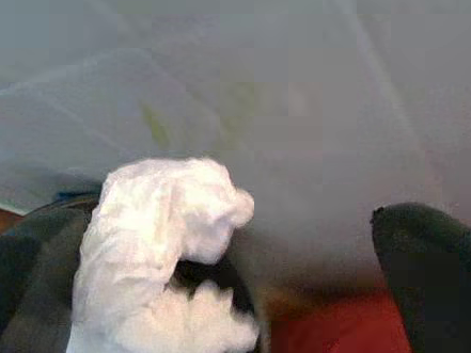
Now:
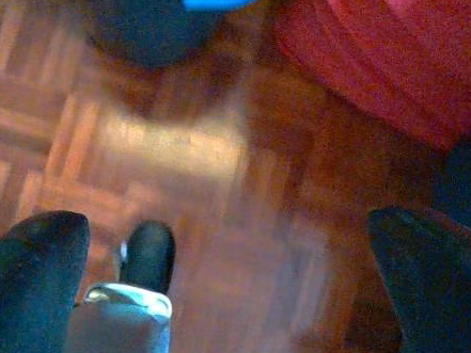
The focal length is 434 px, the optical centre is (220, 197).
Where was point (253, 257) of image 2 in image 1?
out of view
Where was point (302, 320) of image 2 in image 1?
out of view
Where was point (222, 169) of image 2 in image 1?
out of view
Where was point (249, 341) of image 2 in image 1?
out of view
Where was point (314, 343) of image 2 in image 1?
out of view
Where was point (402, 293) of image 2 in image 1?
on the gripper
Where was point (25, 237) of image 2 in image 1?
on the gripper
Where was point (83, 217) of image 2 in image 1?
on the gripper
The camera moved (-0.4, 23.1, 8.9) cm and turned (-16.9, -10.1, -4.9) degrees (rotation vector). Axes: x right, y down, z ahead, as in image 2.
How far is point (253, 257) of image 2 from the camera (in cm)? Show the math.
In image 1: out of view, so can't triangulate
Depth by eye ~ 65.1 cm
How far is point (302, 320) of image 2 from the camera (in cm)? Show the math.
In image 1: out of view, so can't triangulate
Depth by eye ~ 64.9 cm
